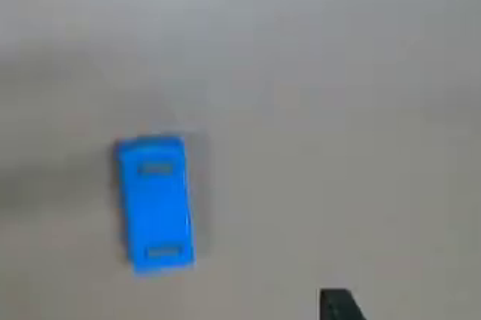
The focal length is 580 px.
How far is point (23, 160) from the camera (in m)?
0.489
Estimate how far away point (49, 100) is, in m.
0.485
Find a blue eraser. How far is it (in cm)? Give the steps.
Location: (152, 167)
Endpoints: (149, 138), (164, 268)
Apparent size = √((164 − 149)² + (268 − 138)²) = 131 px
True size ≈ 11.2 cm
Distance from the camera = focal length × true size / apparent size = 580 × 11.2 / 131 = 49.6 cm
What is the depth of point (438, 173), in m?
0.537
